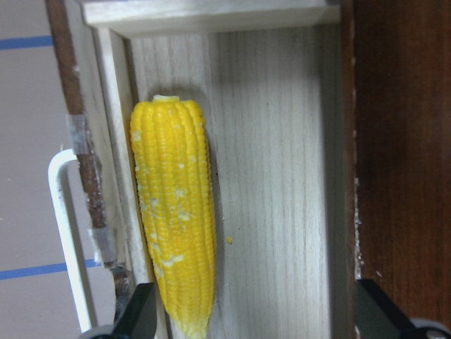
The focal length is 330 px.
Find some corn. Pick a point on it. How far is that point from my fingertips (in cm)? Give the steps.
Where the fingertips would meet: at (252, 288), depth ~ 16.0 cm
Corn: at (170, 146), depth ~ 20.6 cm
Forward = object depth - fingertip depth = 20.6 - 16.0 = 4.6 cm
Right of the fingertips ~ -4.8 cm
Down from the fingertips ~ -7.3 cm
Distance = sqrt(forward**2 + right**2 + down**2) = sqrt(4.6**2 + (-4.8)**2 + (-7.3)**2) = 9.9 cm
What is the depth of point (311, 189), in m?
0.269
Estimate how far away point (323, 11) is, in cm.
19.8
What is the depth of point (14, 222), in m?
0.355
